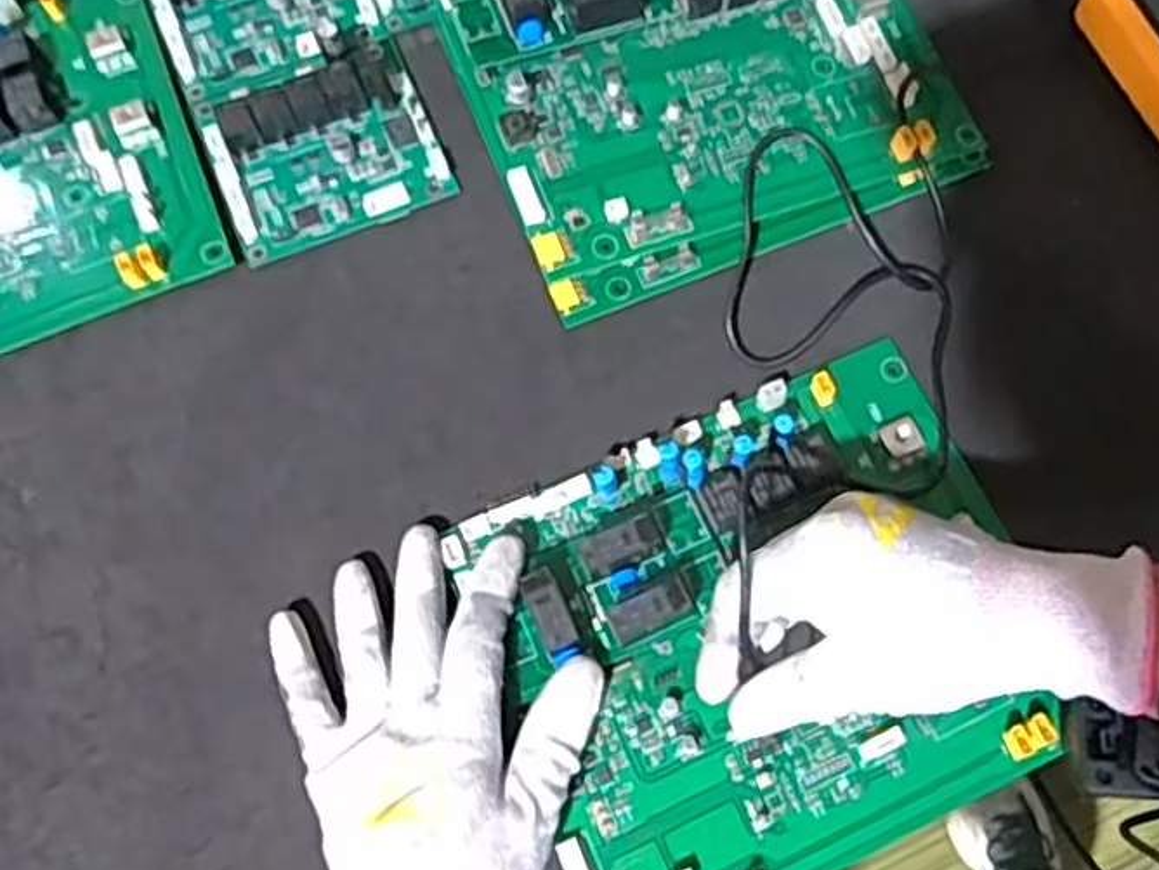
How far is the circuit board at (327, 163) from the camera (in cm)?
46.7
